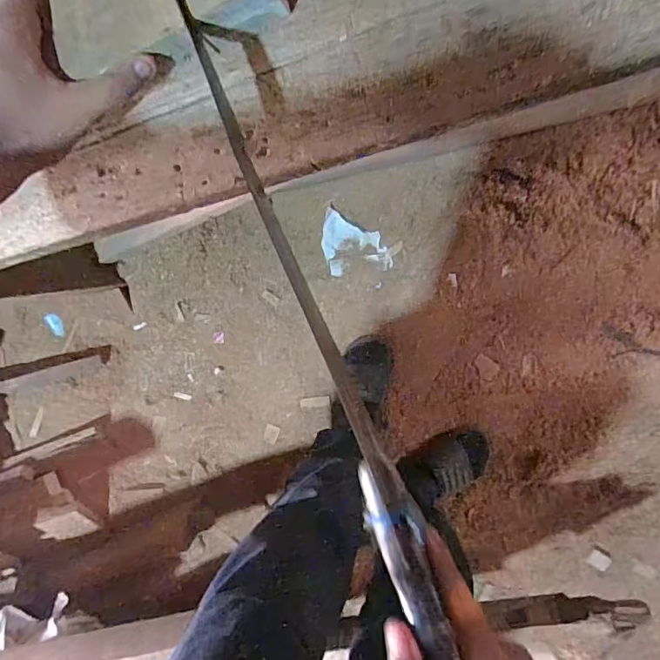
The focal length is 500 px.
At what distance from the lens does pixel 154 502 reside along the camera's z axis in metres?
1.118

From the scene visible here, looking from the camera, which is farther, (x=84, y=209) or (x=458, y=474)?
(x=458, y=474)

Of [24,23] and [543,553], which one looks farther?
[543,553]

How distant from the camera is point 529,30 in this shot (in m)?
0.288

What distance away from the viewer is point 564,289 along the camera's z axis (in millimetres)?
1026

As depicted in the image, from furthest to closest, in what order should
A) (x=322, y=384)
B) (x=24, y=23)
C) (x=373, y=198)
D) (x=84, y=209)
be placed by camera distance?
1. (x=322, y=384)
2. (x=373, y=198)
3. (x=84, y=209)
4. (x=24, y=23)

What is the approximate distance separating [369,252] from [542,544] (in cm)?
71.4

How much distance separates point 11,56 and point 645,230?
104.2cm

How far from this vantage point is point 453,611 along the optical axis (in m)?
0.258

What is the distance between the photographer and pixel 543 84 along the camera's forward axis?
0.965 ft

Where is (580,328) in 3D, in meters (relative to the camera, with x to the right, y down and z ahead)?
(0.511, -0.003, 1.028)

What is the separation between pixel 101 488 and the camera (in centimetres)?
109.1

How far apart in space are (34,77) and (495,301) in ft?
3.046

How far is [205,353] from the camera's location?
1.121 metres

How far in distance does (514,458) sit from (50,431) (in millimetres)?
990

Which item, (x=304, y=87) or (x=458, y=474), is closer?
(x=304, y=87)

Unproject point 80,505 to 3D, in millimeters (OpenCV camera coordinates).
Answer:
(-529, 372, 1070)

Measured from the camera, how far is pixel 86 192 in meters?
0.366

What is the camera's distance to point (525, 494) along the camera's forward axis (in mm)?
1066

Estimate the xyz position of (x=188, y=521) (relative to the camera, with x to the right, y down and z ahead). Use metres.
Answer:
(-0.316, 0.427, 1.128)

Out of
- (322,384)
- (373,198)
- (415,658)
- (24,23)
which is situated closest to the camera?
(415,658)

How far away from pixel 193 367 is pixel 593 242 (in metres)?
0.870

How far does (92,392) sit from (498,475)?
2.927 feet
